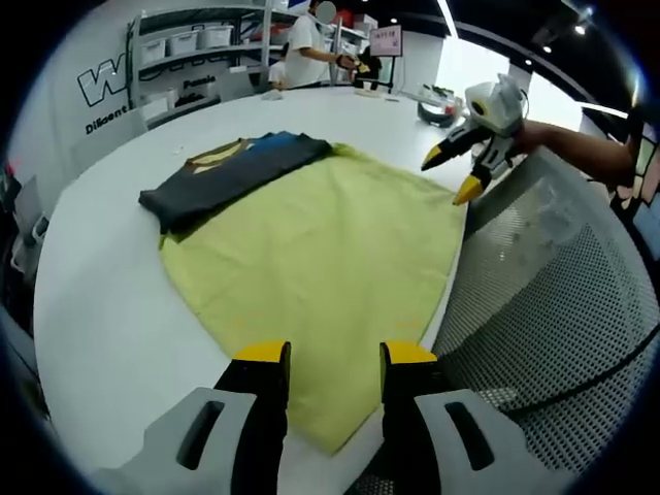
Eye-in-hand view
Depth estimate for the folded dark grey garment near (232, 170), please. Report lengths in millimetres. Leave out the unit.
291

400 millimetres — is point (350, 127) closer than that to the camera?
No

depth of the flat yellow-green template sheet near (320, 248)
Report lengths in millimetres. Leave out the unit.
206

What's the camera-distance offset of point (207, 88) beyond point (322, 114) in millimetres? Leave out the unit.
922

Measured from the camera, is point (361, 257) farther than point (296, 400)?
Yes

